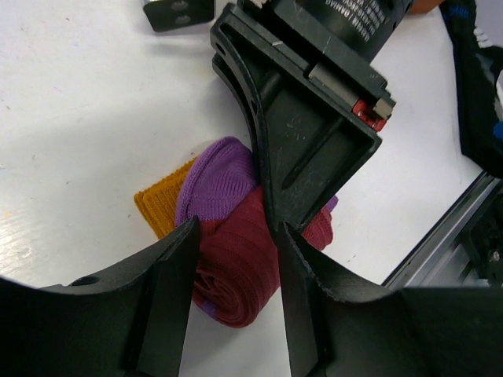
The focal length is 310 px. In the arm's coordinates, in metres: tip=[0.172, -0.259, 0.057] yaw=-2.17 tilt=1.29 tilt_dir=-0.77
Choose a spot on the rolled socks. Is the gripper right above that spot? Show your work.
Rolled socks: at (236, 271)
Spot straight below the gripper: (228, 231)
Offset right in the picture ≈ 0.002 m
Offset up in the picture ≈ -0.021 m
Picture right, in the arm's axes = (cos(yaw), sin(yaw)) = (cos(-2.17), sin(-2.17)) = (-0.564, -0.826)
Picture up, in the arm's axes = (-sin(yaw), cos(yaw)) = (0.826, -0.564)
Move = offset right × picture right + offset up × picture up = 0.002 × (-0.564, -0.826) + (-0.021) × (0.826, -0.564) = (-0.018, 0.010) m
Goal = tip + move = (0.172, -0.259) + (-0.018, 0.010) = (0.154, -0.249) m
Distance to move = √((-0.018)² + 0.010²) = 0.021 m
Lined up (within 0.02 m)? 0.021 ≥ 0.02, so no
